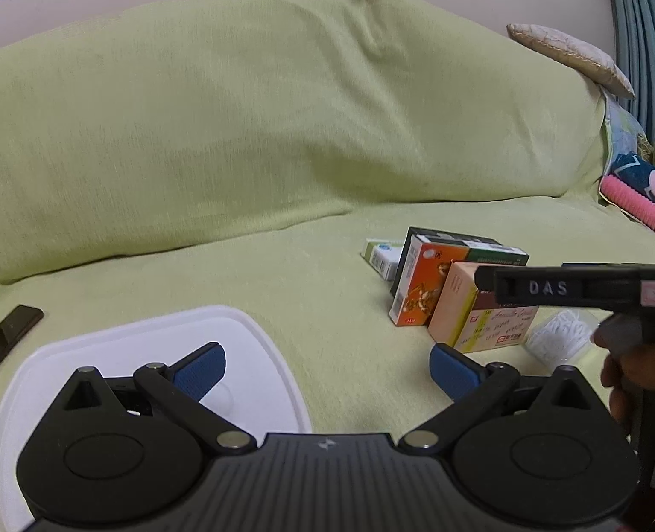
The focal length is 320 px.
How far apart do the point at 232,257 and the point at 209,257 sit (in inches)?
1.30

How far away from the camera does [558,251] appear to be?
44.5 cm

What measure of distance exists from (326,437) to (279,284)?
303 mm

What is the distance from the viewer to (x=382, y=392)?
0.22 metres

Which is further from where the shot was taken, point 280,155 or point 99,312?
point 280,155

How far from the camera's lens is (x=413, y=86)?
0.51 meters

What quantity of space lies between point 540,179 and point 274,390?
822 mm

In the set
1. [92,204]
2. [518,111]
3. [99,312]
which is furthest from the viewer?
[518,111]

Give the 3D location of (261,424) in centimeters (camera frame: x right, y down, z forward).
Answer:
(-4.4, 10.4, 19.0)

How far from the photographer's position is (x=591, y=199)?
0.79m

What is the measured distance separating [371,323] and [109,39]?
556mm

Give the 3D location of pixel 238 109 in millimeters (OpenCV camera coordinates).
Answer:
(-130, -230, 415)

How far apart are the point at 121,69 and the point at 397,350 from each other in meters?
0.52

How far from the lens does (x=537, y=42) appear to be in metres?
0.72

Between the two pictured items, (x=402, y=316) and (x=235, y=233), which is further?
(x=235, y=233)

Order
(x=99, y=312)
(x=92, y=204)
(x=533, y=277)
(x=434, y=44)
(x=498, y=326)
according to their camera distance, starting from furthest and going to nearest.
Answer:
(x=434, y=44)
(x=92, y=204)
(x=99, y=312)
(x=498, y=326)
(x=533, y=277)

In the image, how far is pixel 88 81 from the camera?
0.31 m

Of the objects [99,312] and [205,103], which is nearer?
[99,312]

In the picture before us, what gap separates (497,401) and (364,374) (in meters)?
0.17

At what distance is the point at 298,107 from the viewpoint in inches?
17.86

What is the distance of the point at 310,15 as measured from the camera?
415 millimetres

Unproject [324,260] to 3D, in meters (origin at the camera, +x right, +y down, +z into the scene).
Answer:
(-0.004, -0.007, 0.413)

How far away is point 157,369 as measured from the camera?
0.09 m
